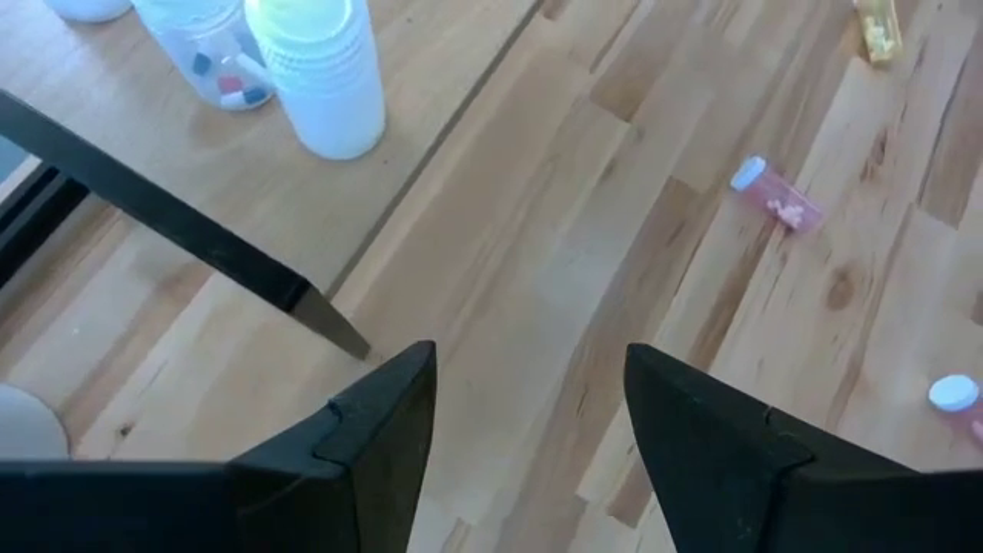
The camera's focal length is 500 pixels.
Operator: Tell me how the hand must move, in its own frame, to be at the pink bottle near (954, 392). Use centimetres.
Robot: 30 cm to the right, 13 cm down and 20 cm forward
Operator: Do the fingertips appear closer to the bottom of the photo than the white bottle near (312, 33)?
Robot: yes
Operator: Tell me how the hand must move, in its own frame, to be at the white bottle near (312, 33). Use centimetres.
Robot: 6 cm to the left, 7 cm up and 5 cm forward
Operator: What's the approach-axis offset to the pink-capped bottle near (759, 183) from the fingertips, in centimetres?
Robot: 27 cm
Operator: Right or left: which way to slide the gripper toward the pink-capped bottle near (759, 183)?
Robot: right
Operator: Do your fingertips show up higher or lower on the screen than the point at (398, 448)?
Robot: higher
